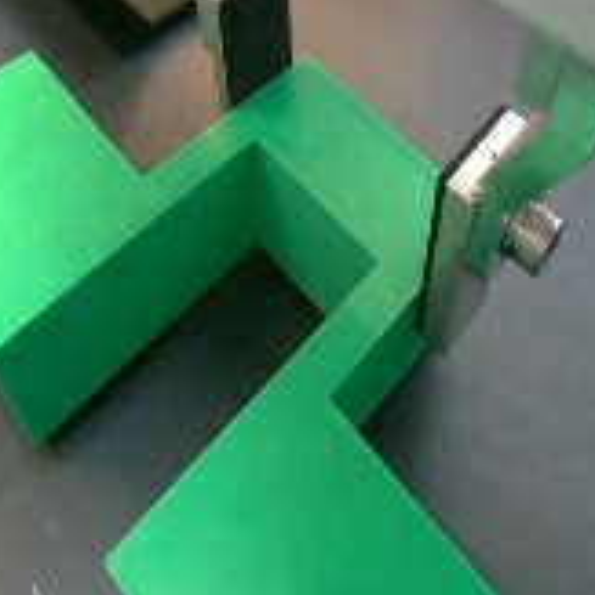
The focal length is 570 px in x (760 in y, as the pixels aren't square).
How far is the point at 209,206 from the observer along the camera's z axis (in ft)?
0.52

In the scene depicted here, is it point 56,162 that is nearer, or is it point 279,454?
point 279,454

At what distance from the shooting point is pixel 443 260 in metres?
0.12

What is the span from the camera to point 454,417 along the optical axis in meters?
0.15

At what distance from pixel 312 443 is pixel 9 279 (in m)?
0.08

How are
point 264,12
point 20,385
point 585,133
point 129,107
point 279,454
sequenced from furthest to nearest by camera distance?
point 129,107, point 264,12, point 20,385, point 279,454, point 585,133

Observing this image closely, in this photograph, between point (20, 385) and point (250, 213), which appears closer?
point (20, 385)

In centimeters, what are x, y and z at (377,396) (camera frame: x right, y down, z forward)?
(2.1, 1.9, 14.8)

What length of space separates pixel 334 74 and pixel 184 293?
3.52 inches

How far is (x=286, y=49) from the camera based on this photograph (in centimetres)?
17.4

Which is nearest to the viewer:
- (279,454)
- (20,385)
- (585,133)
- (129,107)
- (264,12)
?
(585,133)

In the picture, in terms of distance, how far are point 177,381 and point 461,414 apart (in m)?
0.08

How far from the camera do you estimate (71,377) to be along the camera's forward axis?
0.485 ft

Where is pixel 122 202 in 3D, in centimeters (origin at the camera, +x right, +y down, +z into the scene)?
(-4.5, -1.8, 14.7)

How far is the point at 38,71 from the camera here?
170 mm

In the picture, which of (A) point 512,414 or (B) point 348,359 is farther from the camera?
(A) point 512,414

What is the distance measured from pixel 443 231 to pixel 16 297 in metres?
0.10

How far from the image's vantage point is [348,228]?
0.14 metres

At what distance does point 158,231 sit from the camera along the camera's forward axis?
148mm

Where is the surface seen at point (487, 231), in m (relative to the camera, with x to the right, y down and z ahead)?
(0.039, -0.010, 0.116)

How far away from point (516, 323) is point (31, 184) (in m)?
0.14

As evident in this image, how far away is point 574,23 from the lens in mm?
67
